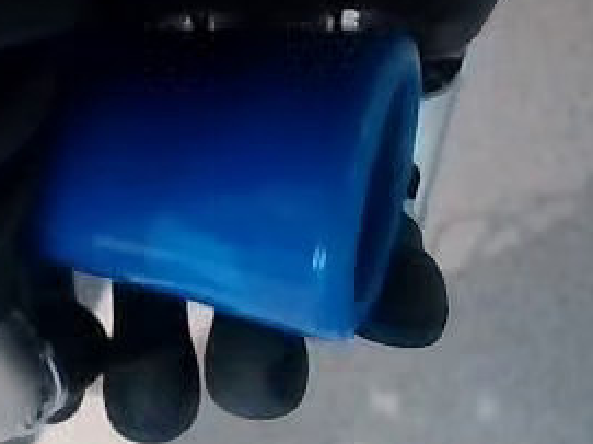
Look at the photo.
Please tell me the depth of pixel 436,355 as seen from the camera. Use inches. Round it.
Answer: 18 in.
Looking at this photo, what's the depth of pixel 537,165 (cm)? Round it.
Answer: 52 cm.
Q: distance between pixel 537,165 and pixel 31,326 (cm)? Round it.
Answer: 48 cm.
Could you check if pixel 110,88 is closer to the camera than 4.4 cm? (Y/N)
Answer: N.
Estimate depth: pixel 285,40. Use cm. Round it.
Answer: 9 cm.
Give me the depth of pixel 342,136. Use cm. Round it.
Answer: 8 cm.
